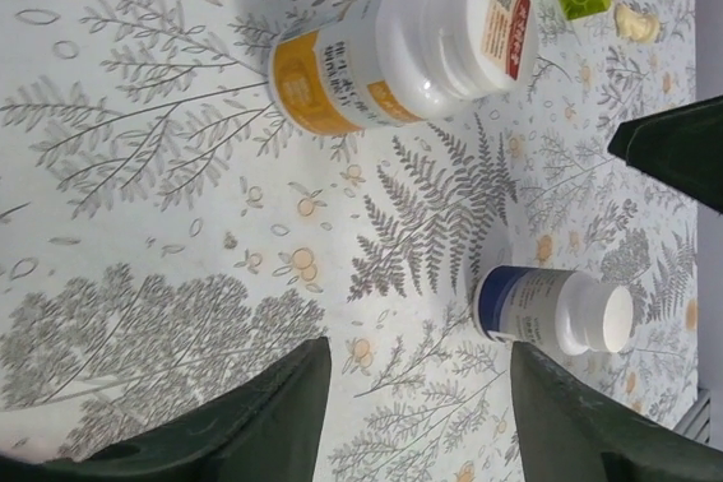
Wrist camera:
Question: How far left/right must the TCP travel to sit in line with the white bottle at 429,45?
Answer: 3 mm to the right

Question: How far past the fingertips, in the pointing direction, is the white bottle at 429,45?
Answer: roughly 89 mm

